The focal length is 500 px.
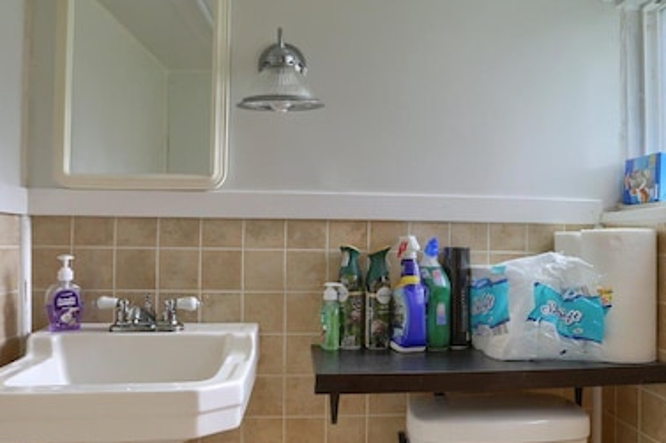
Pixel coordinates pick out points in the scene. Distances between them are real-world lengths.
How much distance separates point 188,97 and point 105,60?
0.25 meters

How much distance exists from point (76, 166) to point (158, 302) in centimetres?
44

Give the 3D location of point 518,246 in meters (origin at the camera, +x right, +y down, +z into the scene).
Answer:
(0.55, 0.07, 1.43)

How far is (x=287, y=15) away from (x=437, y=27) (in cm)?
43

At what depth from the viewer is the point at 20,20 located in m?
1.48

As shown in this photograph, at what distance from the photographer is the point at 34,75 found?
4.94 feet

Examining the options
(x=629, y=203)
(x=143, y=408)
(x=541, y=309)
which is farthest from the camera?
(x=629, y=203)

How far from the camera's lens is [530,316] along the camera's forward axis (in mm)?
1186

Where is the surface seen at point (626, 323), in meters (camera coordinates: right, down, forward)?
(0.71, 0.25, 1.14)

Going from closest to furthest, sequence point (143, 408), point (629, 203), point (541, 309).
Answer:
point (143, 408), point (541, 309), point (629, 203)

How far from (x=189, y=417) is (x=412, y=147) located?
927 millimetres

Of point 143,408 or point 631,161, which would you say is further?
point 631,161

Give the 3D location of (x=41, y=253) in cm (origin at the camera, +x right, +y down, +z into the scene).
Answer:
(-79, 9, 145)

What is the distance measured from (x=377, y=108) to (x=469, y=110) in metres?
0.27

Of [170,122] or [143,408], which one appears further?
[170,122]

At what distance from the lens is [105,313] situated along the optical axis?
4.72ft

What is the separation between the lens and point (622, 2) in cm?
149

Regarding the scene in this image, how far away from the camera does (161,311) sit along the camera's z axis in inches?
56.0

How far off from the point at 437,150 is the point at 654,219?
606 millimetres

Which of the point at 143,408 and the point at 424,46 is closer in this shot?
the point at 143,408

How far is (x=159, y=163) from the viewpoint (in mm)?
1453

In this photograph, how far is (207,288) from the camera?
4.70ft

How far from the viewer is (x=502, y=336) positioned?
3.89 ft
